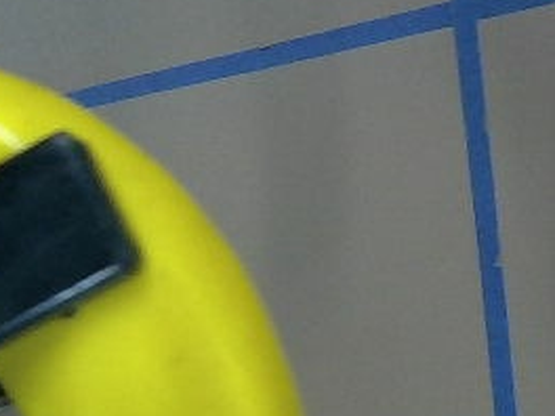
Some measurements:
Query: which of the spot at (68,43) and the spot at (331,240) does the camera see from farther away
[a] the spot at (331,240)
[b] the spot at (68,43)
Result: [b] the spot at (68,43)
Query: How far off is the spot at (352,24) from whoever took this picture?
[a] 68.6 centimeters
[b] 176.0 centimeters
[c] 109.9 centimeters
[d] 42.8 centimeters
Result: [d] 42.8 centimeters
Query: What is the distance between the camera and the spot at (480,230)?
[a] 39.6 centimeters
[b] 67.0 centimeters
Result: [a] 39.6 centimeters
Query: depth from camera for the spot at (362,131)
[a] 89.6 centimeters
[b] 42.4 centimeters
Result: [b] 42.4 centimeters
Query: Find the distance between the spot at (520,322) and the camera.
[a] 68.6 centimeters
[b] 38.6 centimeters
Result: [b] 38.6 centimeters
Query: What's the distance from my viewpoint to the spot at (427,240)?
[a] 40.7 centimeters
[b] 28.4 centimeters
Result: [a] 40.7 centimeters
